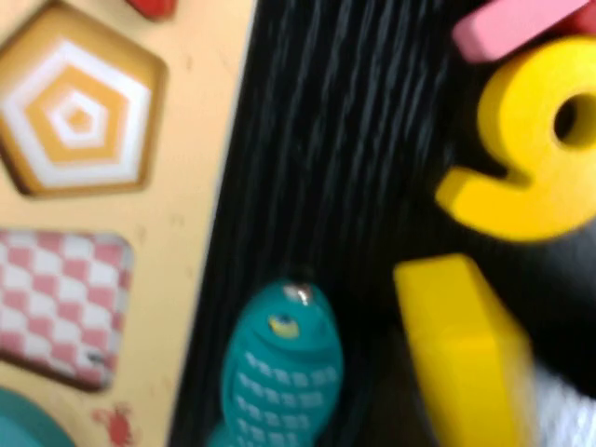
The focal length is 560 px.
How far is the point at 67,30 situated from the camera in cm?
8.5

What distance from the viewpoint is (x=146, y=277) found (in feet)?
0.304

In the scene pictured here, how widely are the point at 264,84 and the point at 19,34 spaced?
0.122ft

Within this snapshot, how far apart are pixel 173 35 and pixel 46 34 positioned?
0.75 inches

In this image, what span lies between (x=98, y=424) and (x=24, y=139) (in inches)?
1.96

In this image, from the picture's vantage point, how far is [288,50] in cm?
9.1

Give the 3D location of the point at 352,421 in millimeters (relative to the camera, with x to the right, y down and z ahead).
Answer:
(10, 36, 106)

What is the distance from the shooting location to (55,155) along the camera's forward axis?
89 millimetres

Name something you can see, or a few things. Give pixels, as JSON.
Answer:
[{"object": "teal fish", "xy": [279, 368]}]

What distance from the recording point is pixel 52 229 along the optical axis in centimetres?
9.0

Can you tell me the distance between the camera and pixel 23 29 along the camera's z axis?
0.085 metres

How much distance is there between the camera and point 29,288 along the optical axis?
3.62 inches

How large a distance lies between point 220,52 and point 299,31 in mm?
14

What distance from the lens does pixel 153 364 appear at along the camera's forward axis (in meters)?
0.097

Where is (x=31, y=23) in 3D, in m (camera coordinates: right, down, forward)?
(-0.040, -0.030, 0.085)
